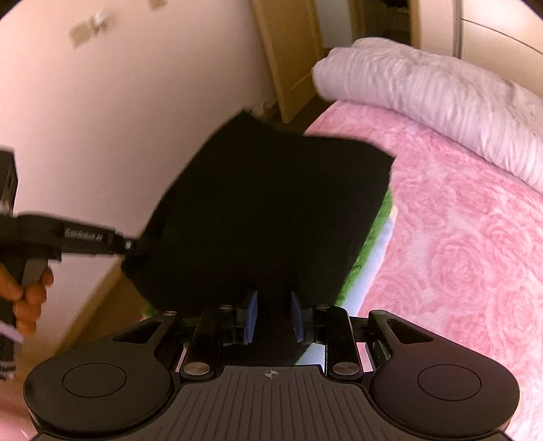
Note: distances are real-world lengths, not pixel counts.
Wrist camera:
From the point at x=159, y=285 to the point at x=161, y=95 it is 114.0cm.
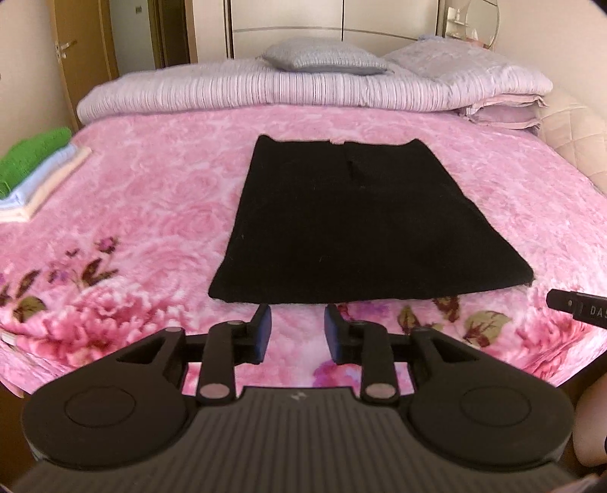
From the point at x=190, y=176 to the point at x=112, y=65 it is 233.7cm.
